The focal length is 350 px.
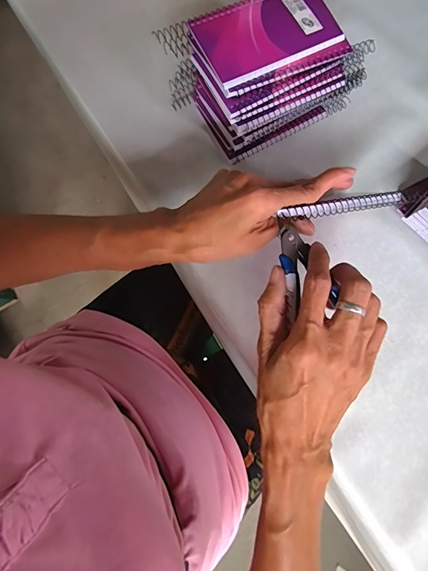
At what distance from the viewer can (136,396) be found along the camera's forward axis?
398 mm

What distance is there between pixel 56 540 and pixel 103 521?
3.0cm

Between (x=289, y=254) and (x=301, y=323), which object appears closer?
(x=301, y=323)

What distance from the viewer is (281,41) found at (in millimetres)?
297

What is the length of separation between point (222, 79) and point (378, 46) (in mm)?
254

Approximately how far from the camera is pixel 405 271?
1.186 ft

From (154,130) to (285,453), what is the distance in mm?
337

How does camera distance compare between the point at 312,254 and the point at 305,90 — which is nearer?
the point at 312,254

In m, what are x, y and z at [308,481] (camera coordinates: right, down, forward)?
(0.064, 0.124, 0.258)

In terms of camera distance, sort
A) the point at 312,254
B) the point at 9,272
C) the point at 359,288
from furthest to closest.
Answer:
the point at 9,272 > the point at 312,254 > the point at 359,288

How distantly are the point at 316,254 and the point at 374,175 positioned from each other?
196mm

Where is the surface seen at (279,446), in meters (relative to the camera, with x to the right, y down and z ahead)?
(0.044, 0.101, 0.254)

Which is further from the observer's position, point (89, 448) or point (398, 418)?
point (398, 418)

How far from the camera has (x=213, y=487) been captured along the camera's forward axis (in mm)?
409

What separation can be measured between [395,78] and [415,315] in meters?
0.29

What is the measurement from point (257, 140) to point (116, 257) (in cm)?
20.4

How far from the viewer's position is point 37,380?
27.5 cm

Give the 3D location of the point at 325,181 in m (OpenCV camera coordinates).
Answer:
(0.086, -0.082, 0.257)

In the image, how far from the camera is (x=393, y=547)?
1.100 feet

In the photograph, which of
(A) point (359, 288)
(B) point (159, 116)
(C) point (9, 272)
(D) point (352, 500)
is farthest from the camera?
(B) point (159, 116)

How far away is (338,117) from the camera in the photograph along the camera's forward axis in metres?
0.38

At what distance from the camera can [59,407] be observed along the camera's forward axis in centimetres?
27.2

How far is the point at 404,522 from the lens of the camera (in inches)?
13.22
